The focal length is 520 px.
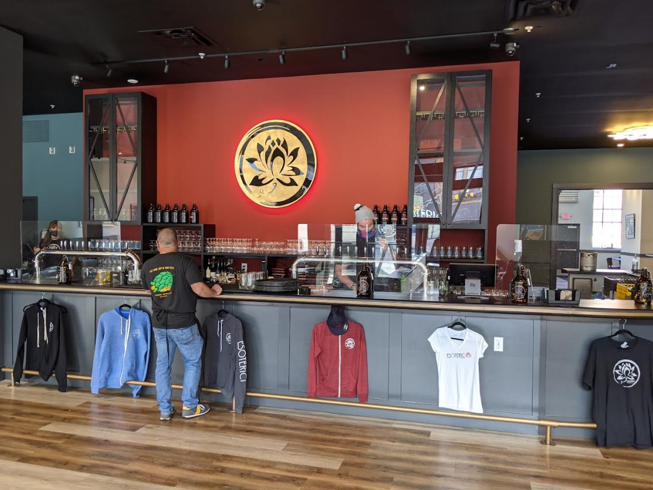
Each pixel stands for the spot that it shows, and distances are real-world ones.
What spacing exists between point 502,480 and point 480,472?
0.15 meters

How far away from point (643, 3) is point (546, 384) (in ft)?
10.5

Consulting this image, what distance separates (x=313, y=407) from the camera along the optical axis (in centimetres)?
445

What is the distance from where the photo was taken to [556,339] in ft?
13.2

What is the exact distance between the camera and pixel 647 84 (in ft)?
22.4

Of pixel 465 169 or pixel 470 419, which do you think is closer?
pixel 470 419

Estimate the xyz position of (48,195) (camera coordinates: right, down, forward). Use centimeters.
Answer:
(-461, -82, 861)

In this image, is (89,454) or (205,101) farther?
(205,101)

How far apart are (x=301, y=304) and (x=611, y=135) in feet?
27.1

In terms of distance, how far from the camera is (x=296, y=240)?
20.4 ft

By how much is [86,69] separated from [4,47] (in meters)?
1.14

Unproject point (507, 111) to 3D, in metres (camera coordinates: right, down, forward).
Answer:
(2.03, -1.50, 5.92)

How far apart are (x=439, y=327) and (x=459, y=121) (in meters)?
2.58

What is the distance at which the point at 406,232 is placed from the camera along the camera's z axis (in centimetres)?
436

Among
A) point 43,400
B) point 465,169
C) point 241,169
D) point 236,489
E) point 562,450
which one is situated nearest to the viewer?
point 236,489

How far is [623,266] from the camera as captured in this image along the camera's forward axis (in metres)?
12.5

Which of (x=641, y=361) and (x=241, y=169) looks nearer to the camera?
(x=641, y=361)

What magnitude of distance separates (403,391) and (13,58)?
16.7 feet

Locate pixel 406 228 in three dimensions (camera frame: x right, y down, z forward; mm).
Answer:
(681, -144, 4452)

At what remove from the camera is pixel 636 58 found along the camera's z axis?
227 inches

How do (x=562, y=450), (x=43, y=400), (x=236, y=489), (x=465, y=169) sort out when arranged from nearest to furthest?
(x=236, y=489), (x=562, y=450), (x=43, y=400), (x=465, y=169)

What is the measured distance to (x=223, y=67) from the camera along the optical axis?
6.23 m

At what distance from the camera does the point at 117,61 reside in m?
6.08
